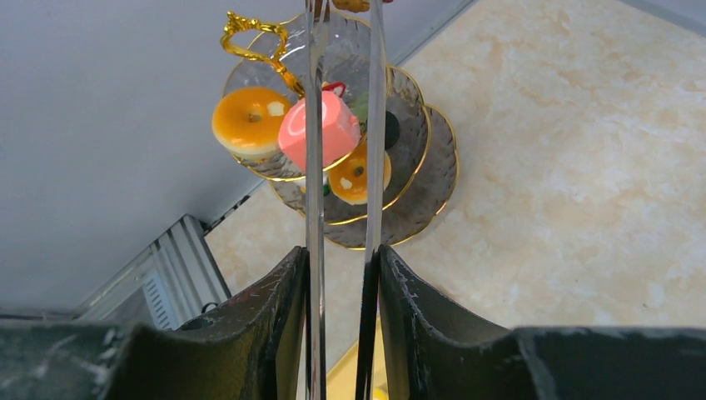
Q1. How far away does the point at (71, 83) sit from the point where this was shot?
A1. 39.9 centimeters

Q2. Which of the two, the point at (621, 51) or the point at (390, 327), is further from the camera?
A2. the point at (621, 51)

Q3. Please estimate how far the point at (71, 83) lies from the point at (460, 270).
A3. 50.1 centimeters

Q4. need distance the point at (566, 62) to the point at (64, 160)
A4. 68.0 centimeters

